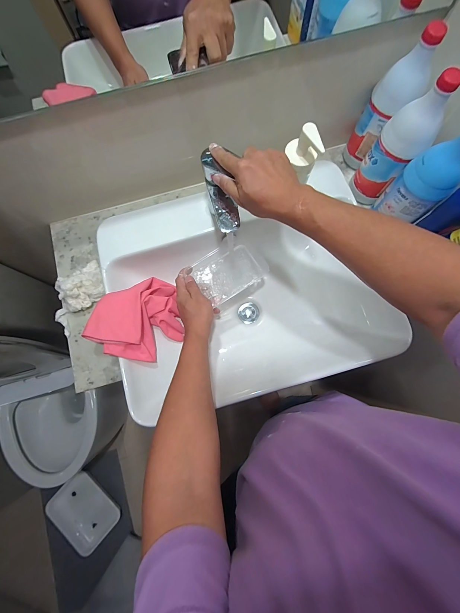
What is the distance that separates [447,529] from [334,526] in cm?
8.1

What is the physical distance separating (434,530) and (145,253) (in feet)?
1.936

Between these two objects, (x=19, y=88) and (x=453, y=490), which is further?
(x=19, y=88)

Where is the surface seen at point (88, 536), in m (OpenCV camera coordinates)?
(-0.624, 1.011, 1.124)

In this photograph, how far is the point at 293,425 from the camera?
0.405 metres

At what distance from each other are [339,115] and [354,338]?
1.637 ft

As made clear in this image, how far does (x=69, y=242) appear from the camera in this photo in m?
0.594

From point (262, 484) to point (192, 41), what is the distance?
702 mm

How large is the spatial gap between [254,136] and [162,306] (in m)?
0.457

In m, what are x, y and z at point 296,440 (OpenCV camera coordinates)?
(0.093, 0.189, 0.360)

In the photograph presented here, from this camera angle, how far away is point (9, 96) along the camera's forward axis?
1.371 m

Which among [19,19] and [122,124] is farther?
[19,19]

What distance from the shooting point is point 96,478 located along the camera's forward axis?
46.48 inches

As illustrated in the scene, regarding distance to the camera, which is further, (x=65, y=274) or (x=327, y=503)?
(x=65, y=274)

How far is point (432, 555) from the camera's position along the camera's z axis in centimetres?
17.1

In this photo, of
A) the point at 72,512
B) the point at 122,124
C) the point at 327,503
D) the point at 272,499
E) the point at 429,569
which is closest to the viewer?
the point at 429,569

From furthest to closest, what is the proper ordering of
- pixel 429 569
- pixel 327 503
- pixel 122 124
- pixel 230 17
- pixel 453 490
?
1. pixel 122 124
2. pixel 230 17
3. pixel 327 503
4. pixel 453 490
5. pixel 429 569

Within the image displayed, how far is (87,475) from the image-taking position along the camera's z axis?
3.894 feet

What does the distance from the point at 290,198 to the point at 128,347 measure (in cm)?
40.5

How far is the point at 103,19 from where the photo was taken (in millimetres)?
591

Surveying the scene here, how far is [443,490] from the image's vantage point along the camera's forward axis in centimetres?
20.0

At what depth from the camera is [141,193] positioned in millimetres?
642

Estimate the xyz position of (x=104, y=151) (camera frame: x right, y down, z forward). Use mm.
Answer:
(-283, -348, 575)
